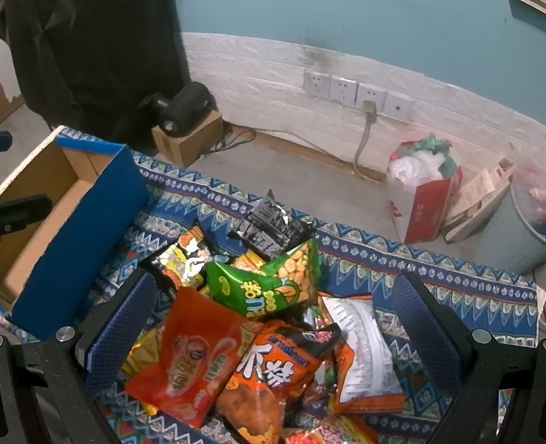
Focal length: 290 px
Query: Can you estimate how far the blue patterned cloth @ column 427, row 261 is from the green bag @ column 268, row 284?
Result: 8.8 inches
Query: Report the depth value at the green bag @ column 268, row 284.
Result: 11.9 inches
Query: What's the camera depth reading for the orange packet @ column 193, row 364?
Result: 9.8 inches
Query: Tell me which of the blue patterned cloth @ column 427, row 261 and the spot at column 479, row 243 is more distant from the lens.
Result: the spot at column 479, row 243
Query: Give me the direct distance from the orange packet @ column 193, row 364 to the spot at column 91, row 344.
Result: 8.3 inches
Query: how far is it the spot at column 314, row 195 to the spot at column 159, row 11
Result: 33.1 inches
